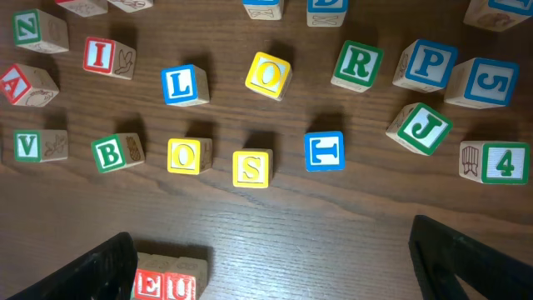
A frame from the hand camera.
Relative to my gripper, is the wooden cube at 110,57 on the left or the right?
[A] right [B] left
Answer: B
I want to know the distance between the gripper fingertips and the wooden block at 39,29.
[A] 11.6 in [B] 6.1 in [C] 22.1 in [D] 42.2 in
Answer: A
What forward advance puts the fingertips level with the wooden cube at 110,57?
[A] 10.3 in [B] 15.2 in [C] 7.0 in
Answer: C
